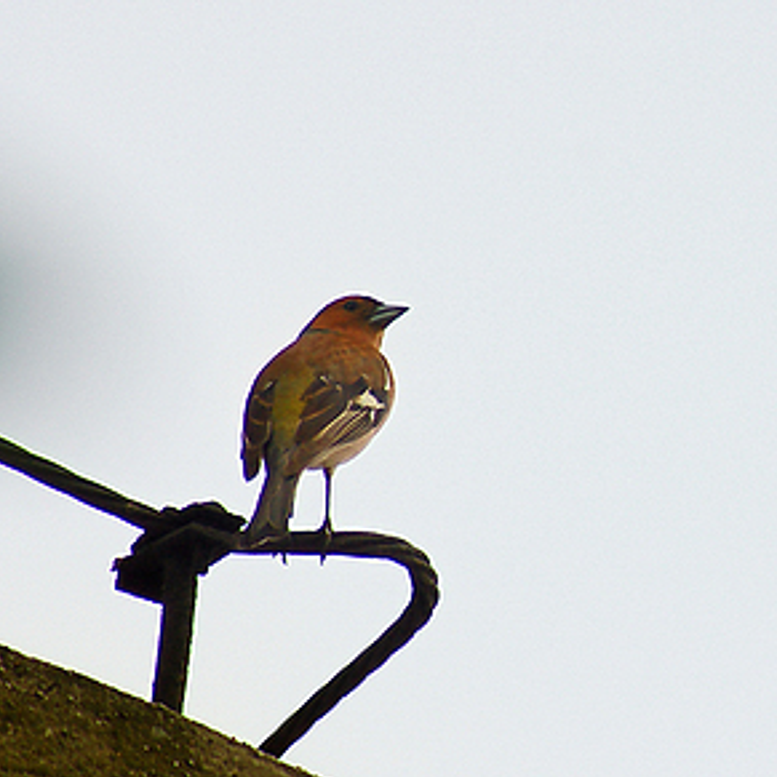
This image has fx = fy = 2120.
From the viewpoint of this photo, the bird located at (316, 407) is 42.1 in away.
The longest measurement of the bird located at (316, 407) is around 5.5 in.
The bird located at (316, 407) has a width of 2.6 in.
